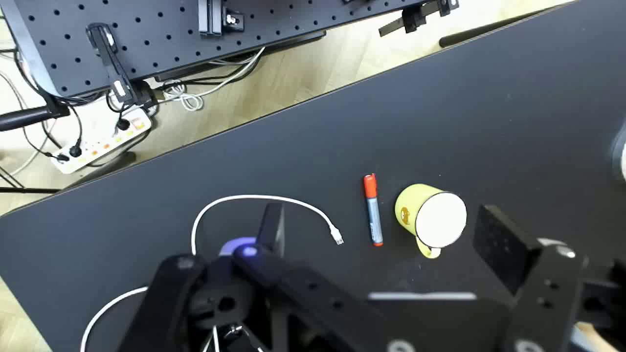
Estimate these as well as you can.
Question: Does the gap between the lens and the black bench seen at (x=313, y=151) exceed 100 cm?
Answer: No

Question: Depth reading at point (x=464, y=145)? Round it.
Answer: Roughly 66 cm

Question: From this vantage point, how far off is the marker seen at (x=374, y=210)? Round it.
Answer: Roughly 63 cm

